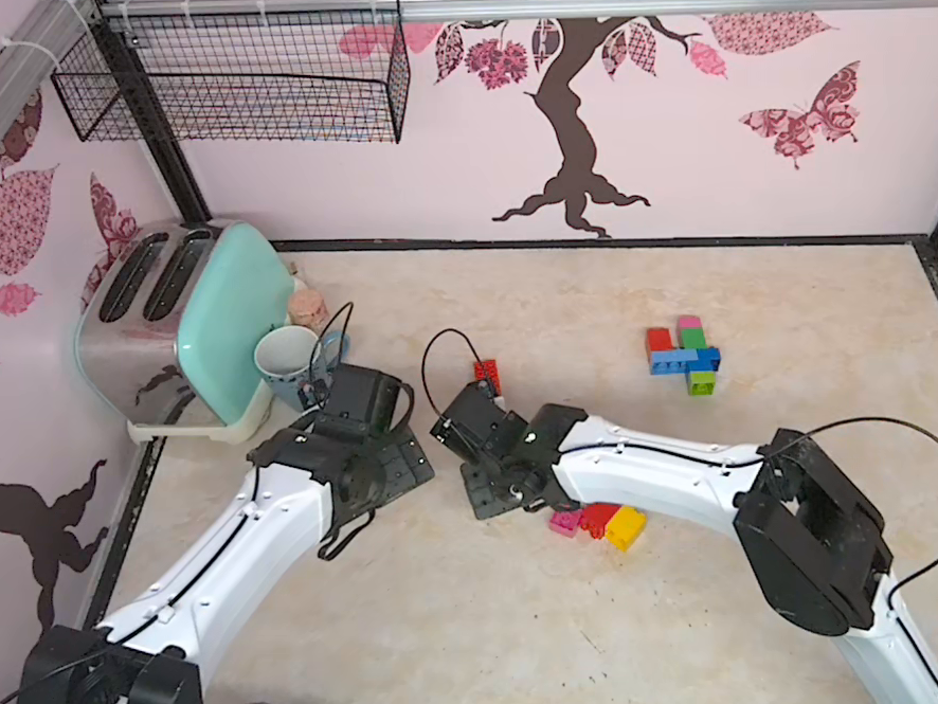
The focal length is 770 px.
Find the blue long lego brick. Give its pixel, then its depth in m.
(685, 360), 1.057 m
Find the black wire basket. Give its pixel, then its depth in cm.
(323, 58), 96.0 cm
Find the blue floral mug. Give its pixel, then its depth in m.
(294, 356), 1.006 m
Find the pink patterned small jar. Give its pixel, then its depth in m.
(306, 308), 1.010 m
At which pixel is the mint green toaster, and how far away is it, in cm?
(168, 326), 89.4 cm
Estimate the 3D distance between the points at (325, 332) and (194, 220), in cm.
33.5
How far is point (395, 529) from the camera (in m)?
0.932
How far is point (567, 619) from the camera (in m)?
0.864
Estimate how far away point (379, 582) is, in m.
0.894
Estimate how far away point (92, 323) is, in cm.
92.0
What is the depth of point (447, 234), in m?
1.276
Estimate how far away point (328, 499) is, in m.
0.591
